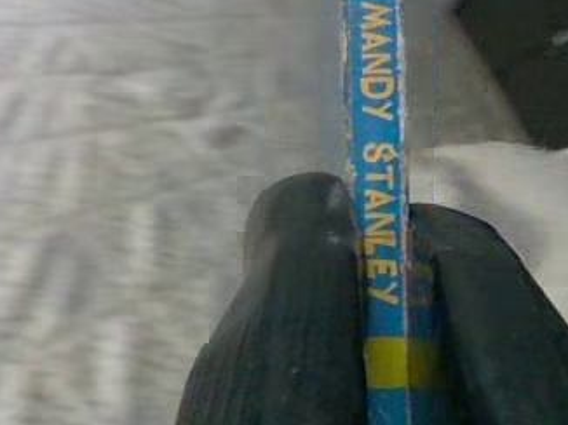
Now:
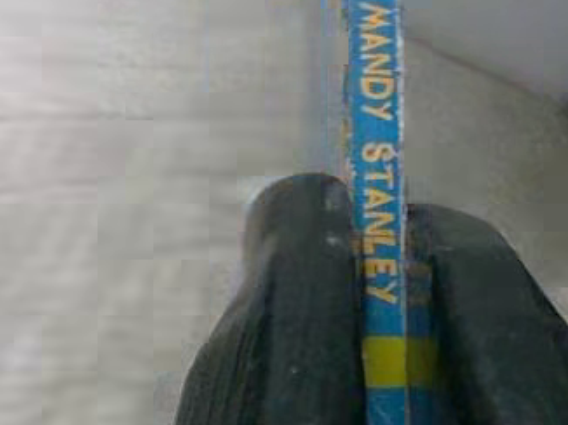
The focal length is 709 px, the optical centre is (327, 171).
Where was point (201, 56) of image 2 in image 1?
out of view
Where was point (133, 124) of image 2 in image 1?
[11, 31]
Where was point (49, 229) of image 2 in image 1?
out of view
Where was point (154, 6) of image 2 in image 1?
out of view
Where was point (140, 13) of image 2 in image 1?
out of view
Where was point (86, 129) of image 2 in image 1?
out of view
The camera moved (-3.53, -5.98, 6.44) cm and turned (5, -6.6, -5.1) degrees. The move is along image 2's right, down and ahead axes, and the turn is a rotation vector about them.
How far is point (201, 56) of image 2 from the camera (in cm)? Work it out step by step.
In image 1: out of view, so can't triangulate
Depth by eye ≈ 92.9 cm
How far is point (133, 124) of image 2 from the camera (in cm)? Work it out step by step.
In image 1: (11, 31)
Lens distortion: small
Corrected for the turn = (11, 31) rotated by (-5, 6.6, 5.1) degrees = (118, 76)
Disparity in y = 76 - 124 = -48 px
Pixels from centre = 76 - 171 = -95 px
Depth = (focal length * move down - pixels from centre * move ahead) / disparity = (709 * (-5.98) - (-95) * 6.44) / (-48) = (-4239.82 - (-611.8)) / (-48) = -3628.02 / (-48) = 75.6 cm
